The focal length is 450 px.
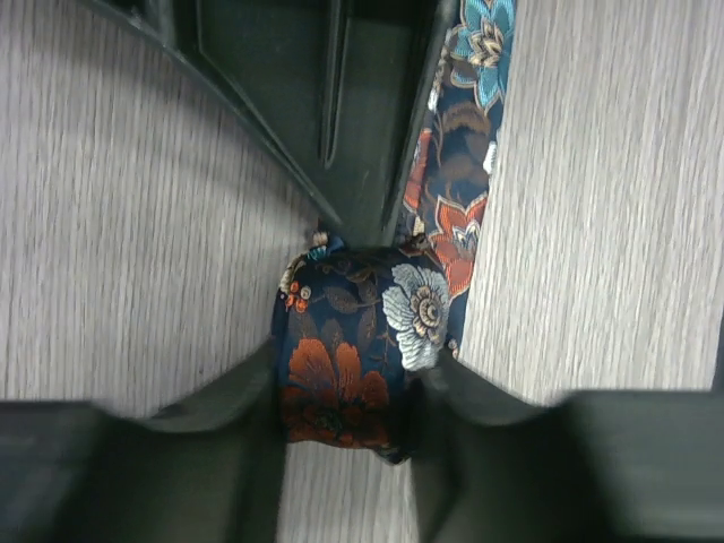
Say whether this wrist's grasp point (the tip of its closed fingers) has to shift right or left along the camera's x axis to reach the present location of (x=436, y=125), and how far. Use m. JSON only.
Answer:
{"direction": "right", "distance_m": 0.025}

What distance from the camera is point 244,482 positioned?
0.225 feet

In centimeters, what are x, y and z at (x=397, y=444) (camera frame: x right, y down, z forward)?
(0.8, 4.0, 10.5)

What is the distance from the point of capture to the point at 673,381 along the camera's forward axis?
179mm

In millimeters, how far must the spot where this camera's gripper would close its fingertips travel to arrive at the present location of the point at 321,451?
47

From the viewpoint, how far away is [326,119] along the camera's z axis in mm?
111

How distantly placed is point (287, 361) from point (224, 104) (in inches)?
2.49

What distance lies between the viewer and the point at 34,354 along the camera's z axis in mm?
141

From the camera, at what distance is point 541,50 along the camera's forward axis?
164 mm

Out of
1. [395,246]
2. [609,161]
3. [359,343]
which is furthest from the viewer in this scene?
[609,161]

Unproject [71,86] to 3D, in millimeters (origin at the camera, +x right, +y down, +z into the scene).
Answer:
(-92, -59, 139)

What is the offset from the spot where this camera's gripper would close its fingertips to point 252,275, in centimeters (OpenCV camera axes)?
(-3.4, -1.8, 0.1)

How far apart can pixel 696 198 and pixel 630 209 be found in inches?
1.20

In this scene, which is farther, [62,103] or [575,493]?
[62,103]

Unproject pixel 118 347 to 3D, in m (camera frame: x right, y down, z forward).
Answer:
(-0.080, 0.024, 0.145)

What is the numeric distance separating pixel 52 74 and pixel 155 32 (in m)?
0.071

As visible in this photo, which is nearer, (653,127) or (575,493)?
(575,493)

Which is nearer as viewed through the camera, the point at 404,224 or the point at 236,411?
the point at 236,411

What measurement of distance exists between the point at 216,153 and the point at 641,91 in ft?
0.533

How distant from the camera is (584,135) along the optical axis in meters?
0.168

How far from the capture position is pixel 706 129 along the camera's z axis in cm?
17.7

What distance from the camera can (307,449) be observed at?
156 mm

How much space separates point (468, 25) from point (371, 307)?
0.090 meters

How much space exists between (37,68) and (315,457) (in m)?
0.156

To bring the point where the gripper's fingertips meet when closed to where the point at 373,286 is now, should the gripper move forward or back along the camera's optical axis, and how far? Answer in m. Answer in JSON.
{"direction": "back", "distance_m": 0.047}

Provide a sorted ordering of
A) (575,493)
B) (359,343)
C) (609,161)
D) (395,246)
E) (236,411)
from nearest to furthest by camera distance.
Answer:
(575,493), (236,411), (359,343), (395,246), (609,161)

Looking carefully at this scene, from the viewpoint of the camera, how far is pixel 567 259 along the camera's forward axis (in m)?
0.169
